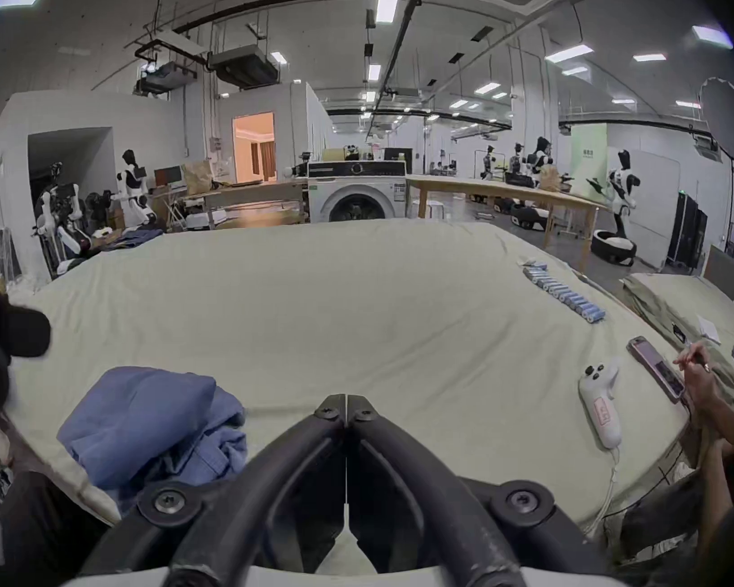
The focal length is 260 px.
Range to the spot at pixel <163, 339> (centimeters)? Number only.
33.3
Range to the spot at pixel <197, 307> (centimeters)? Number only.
42.7
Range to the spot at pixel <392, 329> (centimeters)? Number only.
39.1
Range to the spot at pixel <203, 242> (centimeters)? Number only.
87.3
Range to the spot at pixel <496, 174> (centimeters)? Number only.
546.7
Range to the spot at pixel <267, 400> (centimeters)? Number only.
26.1
